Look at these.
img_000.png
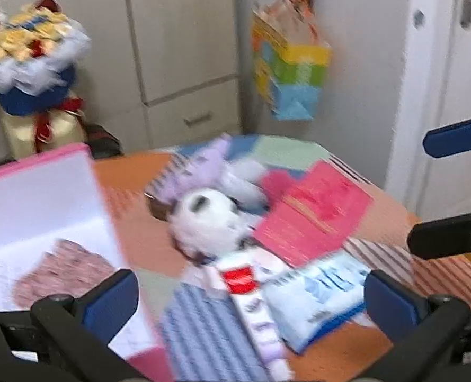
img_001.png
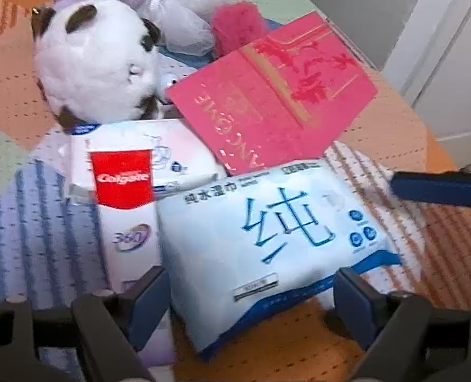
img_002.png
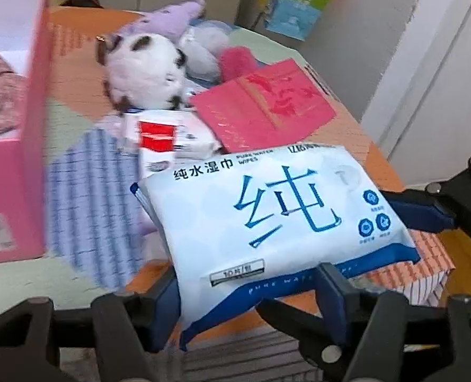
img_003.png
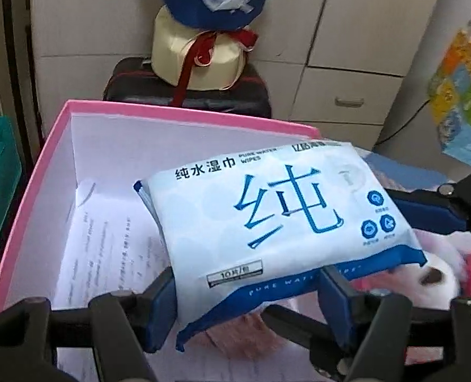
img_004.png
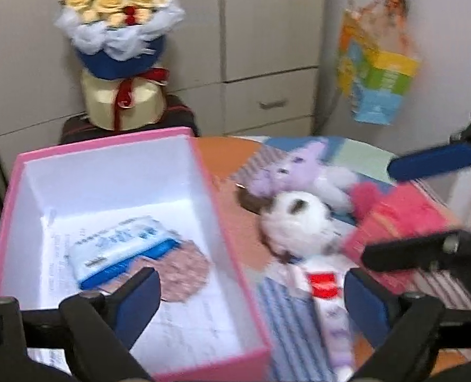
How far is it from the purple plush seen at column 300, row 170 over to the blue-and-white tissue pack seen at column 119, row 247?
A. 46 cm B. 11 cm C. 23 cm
C
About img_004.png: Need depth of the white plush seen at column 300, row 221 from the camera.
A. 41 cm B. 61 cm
A
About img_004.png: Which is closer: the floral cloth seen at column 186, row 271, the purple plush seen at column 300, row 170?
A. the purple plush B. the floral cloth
B
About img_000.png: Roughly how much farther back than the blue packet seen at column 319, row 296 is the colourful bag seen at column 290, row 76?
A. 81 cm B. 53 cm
B
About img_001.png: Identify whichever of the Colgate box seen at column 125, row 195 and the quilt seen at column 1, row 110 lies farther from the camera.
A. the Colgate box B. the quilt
B
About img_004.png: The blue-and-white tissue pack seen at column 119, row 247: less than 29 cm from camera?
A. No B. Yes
A
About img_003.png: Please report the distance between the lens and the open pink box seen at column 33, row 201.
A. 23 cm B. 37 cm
A
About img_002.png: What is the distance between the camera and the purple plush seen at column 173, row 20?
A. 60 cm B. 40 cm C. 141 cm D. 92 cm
B
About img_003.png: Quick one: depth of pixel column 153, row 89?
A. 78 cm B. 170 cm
A
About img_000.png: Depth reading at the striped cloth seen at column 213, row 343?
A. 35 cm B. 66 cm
A
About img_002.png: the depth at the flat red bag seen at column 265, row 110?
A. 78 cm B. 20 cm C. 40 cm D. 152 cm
C
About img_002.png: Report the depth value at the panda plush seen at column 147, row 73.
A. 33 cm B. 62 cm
A
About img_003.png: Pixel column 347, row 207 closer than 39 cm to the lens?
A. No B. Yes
B
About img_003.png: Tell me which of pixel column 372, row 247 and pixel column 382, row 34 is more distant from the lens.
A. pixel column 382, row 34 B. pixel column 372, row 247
A
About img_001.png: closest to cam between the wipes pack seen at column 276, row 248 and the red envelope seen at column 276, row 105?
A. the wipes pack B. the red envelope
A
